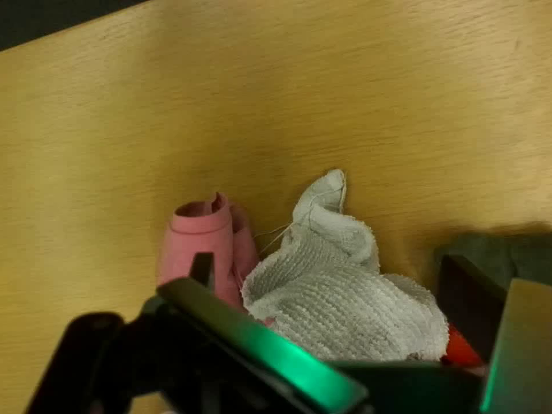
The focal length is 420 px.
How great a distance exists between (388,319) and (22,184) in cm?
33.2

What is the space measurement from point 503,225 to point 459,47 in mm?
133

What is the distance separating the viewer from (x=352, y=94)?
318 mm

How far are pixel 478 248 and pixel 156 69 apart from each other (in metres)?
0.279

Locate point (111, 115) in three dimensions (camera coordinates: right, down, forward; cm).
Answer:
(-13.8, -7.7, 34.7)

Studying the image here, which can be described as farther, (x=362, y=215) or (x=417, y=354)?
(x=362, y=215)

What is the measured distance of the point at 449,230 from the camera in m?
0.329

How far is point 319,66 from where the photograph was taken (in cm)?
31.7

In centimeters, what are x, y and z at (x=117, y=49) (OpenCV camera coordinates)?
(-12.8, -12.7, 33.5)

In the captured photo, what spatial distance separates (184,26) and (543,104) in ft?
0.868

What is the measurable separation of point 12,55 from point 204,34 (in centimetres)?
17.2

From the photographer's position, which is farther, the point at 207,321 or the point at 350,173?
the point at 350,173

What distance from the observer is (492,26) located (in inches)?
11.72

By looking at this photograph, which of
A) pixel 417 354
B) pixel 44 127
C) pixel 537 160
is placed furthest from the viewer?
pixel 44 127

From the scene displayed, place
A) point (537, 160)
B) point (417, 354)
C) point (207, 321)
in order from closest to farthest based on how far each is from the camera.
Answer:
point (207, 321), point (417, 354), point (537, 160)

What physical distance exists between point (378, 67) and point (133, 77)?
0.191 metres

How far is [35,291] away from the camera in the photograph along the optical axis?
1.290 ft

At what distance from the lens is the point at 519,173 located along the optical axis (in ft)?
1.030

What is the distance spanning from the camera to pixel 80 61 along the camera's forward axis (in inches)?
13.41

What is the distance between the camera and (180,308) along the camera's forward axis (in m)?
0.105

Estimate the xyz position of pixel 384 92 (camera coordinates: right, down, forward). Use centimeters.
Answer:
(7.9, -8.3, 31.5)

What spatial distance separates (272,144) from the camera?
33.3 cm

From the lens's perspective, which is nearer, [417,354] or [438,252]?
[417,354]
